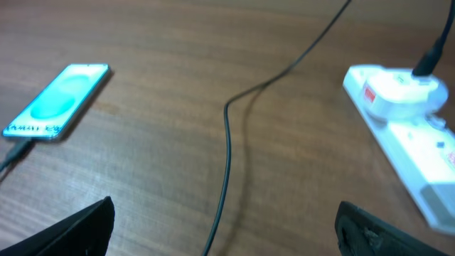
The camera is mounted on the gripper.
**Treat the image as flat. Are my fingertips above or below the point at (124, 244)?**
above

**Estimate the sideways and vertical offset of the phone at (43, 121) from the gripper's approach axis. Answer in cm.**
left: 21.1; down: 3.2

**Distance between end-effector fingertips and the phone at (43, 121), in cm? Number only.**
27.3

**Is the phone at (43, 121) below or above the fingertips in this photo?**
above

